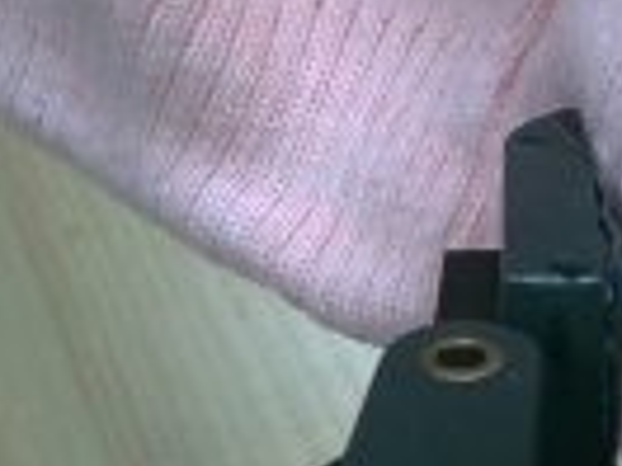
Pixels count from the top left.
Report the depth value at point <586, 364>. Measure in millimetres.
Estimated at 77 mm.
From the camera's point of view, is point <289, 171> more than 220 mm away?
No.
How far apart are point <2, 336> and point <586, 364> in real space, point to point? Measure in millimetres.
It comes to 315 mm.
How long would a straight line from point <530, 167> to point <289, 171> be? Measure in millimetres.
About 68 mm apart.
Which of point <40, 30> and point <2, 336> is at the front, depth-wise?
It's point <40, 30>.
